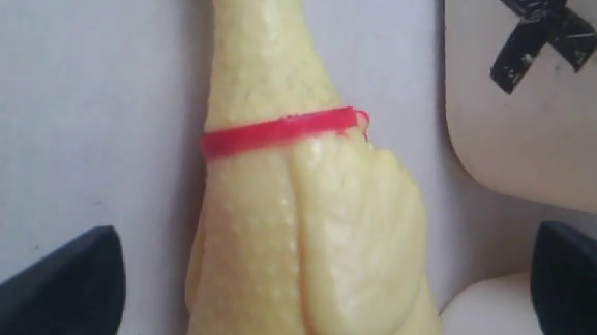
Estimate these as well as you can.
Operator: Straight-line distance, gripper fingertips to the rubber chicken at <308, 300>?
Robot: 0.011 m
